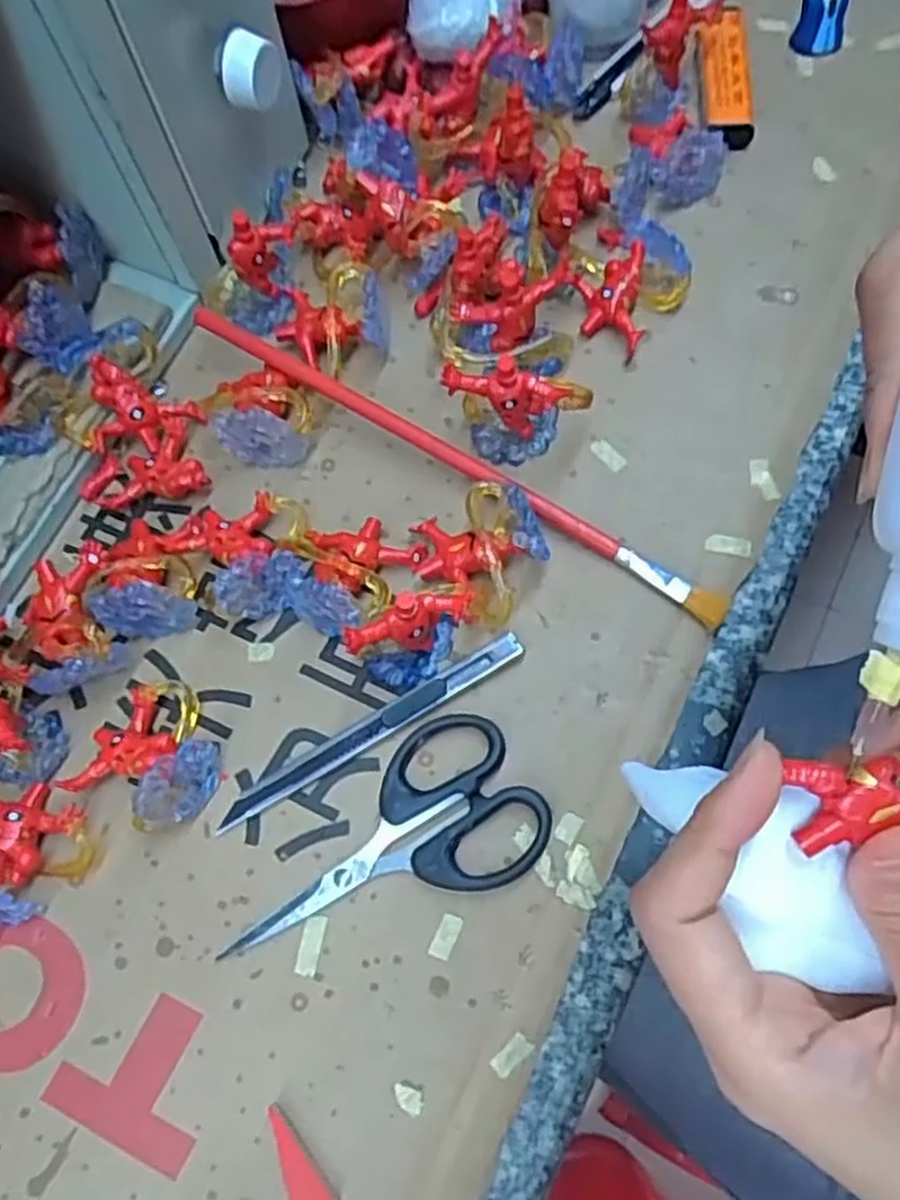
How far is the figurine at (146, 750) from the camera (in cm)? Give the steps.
Edge pixels: (54, 786), (221, 750)
Actual size across the line of sight ~ 6.5 cm
Size in pixels = sqrt((221 - 54)**2 + (786 - 750)**2) = 171 px
Focal length ~ 840 px
Distance from the camera = focal length * actual size / size in pixels = 840 * 6.5 / 171 = 31.9 cm
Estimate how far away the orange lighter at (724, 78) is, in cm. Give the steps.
Edge pixels: (719, 6), (730, 150)
Actual size across the line of sight ~ 6.9 cm
Size in pixels = sqrt((730 - 719)**2 + (150 - 6)**2) = 144 px
Distance from the camera = focal length * actual size / size in pixels = 840 * 6.9 / 144 = 40.2 cm
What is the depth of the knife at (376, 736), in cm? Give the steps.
Edge pixels: (222, 821), (519, 643)
Actual size across the line of sight ~ 13.5 cm
Size in pixels = sqrt((519 - 222)**2 + (821 - 643)**2) = 346 px
Distance from the camera = focal length * actual size / size in pixels = 840 * 13.5 / 346 = 32.8 cm
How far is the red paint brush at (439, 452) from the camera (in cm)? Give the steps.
Edge pixels: (203, 307), (722, 617)
Actual size across the line of sight ~ 25.6 cm
Size in pixels = sqrt((722 - 203)**2 + (617 - 307)**2) = 605 px
Distance from the camera = focal length * actual size / size in pixels = 840 * 25.6 / 605 = 35.5 cm
